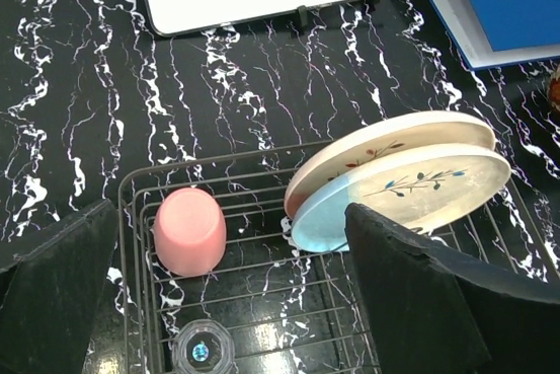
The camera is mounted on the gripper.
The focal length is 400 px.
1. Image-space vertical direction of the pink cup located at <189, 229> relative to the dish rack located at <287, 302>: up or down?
up
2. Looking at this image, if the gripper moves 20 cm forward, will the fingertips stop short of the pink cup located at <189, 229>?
no
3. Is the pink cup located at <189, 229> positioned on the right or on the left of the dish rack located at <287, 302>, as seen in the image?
left
